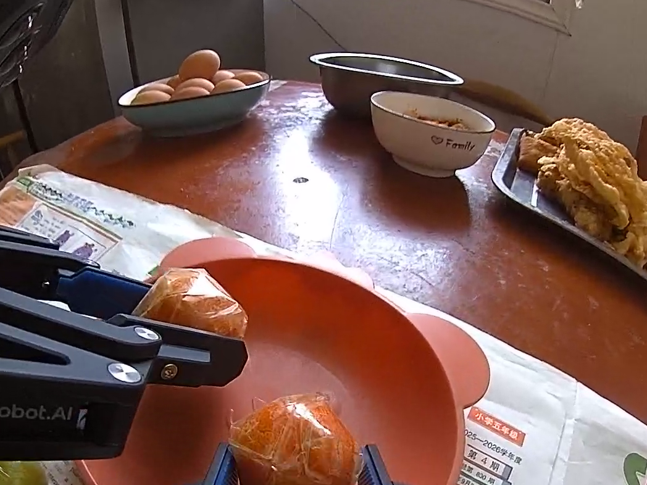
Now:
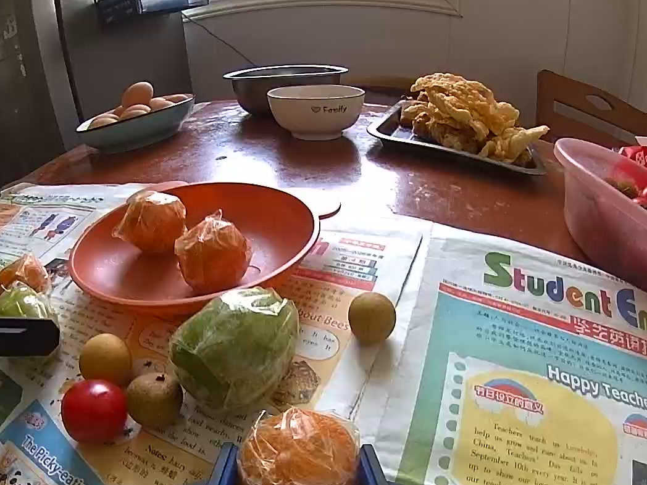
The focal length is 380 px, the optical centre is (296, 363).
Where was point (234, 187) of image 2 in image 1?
[326, 284]
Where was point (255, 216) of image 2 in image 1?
[353, 348]
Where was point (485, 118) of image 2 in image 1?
[630, 200]
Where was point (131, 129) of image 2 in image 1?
[186, 112]
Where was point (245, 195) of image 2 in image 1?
[342, 303]
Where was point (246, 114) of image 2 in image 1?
[331, 109]
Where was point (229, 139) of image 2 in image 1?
[311, 148]
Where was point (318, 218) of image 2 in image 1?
[460, 404]
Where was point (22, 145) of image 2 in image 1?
[67, 99]
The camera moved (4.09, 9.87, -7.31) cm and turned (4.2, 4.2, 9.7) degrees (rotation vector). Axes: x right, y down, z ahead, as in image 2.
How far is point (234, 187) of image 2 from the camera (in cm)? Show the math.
Match in image 1: (326, 284)
Lens distortion: too large to triangulate
Depth ≈ 24.7 cm
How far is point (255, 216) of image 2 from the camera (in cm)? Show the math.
Match in image 1: (353, 348)
Lens distortion: too large to triangulate
Depth ≈ 23.9 cm
